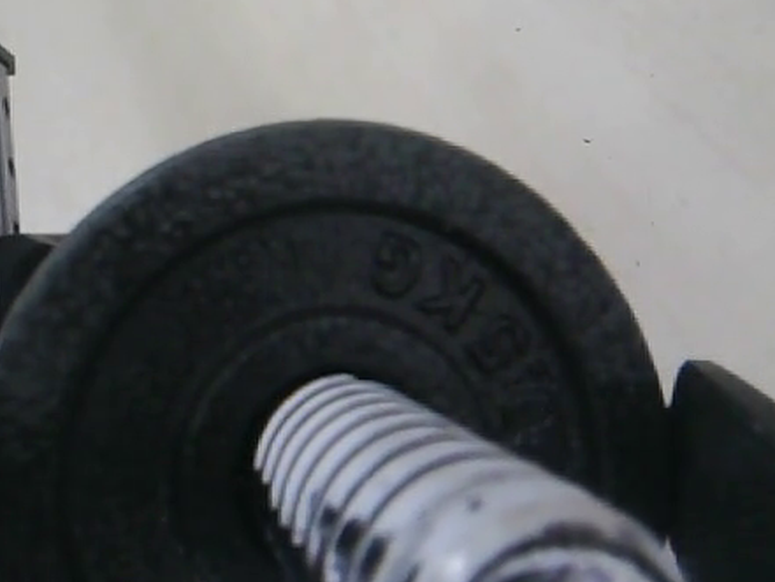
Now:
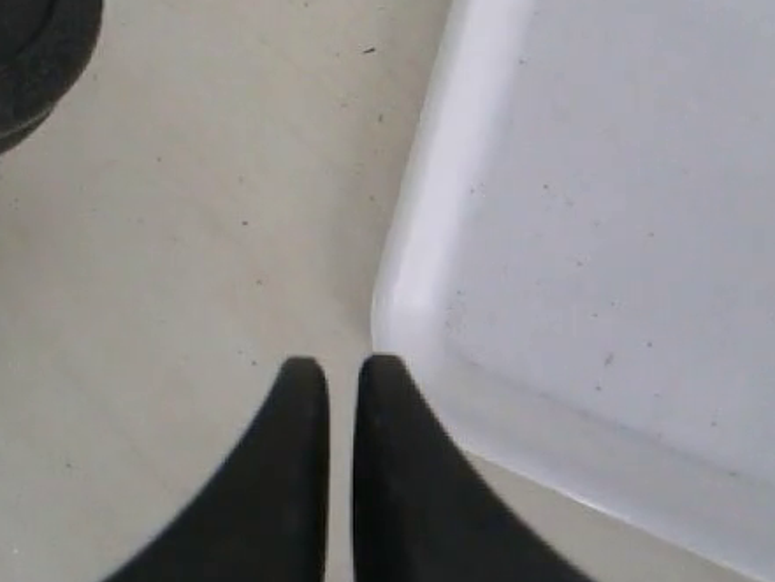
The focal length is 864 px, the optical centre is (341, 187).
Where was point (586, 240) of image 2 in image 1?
out of view
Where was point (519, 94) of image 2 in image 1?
out of view
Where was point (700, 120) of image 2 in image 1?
out of view
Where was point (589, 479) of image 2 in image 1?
out of view
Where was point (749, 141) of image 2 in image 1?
out of view
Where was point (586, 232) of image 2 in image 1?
out of view
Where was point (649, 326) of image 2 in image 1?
out of view
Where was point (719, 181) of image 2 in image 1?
out of view
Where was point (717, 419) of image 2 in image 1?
out of view
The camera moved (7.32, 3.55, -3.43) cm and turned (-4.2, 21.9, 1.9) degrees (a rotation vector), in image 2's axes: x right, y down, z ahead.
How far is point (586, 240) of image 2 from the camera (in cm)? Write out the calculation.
Same point in image 1: out of view, so can't triangulate
Estimated depth ≈ 22.4 cm
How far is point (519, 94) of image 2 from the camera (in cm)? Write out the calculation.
Same point in image 1: out of view, so can't triangulate
Estimated depth ≈ 23.1 cm
